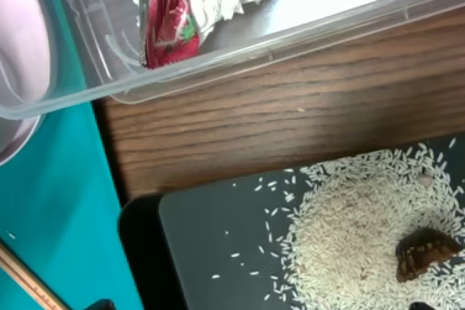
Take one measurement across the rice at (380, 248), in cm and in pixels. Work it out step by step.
Physical size ≈ 13.4 cm
Opposite edges: (291, 292), (464, 208)
Size in pixels = √((464 − 291)² + (292 − 208)²) = 192 px
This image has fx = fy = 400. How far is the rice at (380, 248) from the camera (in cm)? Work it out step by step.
Depth = focal length × physical size ÷ size in pixels = 400 × 13.4 ÷ 192 = 27.9 cm
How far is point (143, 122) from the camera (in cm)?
29.4
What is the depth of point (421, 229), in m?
0.267
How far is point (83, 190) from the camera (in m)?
0.316
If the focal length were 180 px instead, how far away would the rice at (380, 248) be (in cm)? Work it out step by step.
Depth = focal length × physical size ÷ size in pixels = 180 × 13.4 ÷ 192 = 12.6 cm
